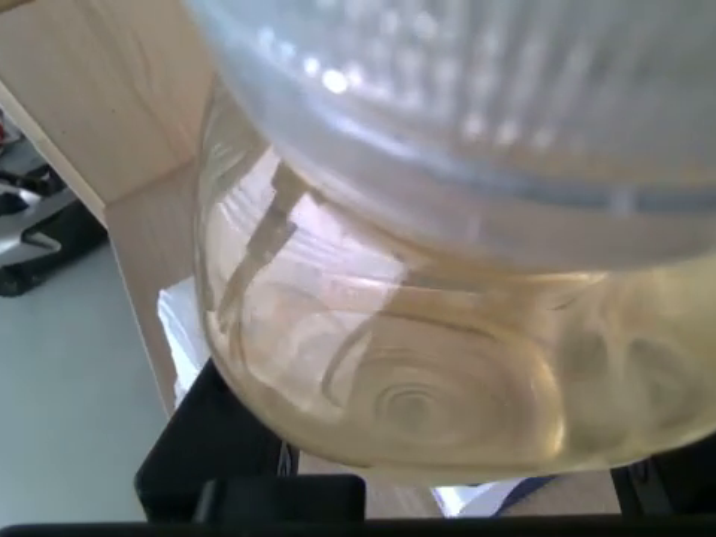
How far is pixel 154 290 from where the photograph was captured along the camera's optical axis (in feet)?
1.675

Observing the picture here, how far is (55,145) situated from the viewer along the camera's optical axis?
629 millimetres

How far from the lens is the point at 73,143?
63.6 centimetres

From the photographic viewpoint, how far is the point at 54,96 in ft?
1.968

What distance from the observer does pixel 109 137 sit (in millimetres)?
652

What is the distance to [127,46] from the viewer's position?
0.608m

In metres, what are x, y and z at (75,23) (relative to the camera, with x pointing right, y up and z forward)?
(-0.320, 0.280, 0.573)

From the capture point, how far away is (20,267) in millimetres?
1665

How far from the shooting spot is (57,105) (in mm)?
606

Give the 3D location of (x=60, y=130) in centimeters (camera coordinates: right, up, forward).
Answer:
(-36.4, 17.0, 62.2)

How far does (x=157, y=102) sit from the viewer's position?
65.4cm

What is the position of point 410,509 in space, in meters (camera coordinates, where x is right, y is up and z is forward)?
(0.034, -0.154, 0.308)
